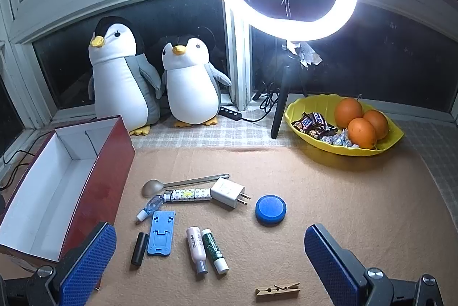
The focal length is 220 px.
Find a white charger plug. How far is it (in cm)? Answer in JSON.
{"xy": [227, 193], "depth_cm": 36.3}
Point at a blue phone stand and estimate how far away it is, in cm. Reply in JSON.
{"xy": [160, 233], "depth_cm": 33.8}
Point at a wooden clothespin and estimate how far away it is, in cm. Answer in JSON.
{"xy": [277, 291], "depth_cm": 24.4}
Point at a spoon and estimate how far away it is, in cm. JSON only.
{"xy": [152, 187], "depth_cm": 41.0}
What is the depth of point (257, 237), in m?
0.32
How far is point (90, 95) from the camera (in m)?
0.55
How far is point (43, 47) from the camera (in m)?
0.53
